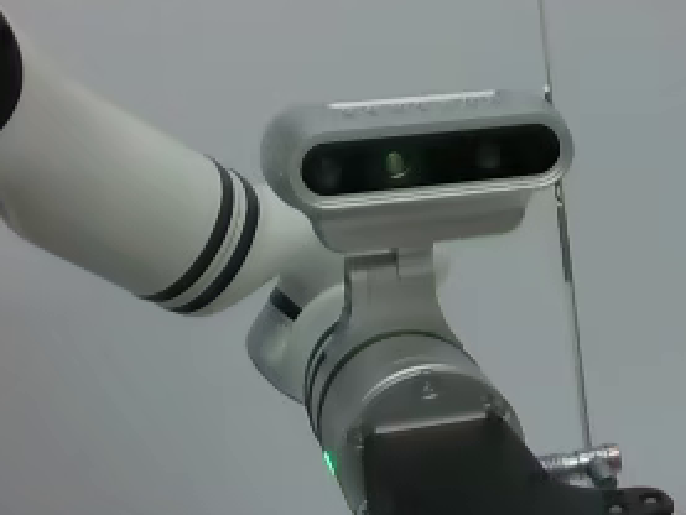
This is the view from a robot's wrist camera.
distance camera point (607, 412)
Give it in centimeters.
The camera is 85.9 cm from point (607, 412).

What's the straight distance from point (253, 55) over to point (605, 290) (centimeters)?
Roughly 23.8 cm in a straight line.

What's the depth of point (518, 313) in this frame (centimeters)?
Somewhere near 85.6 cm.

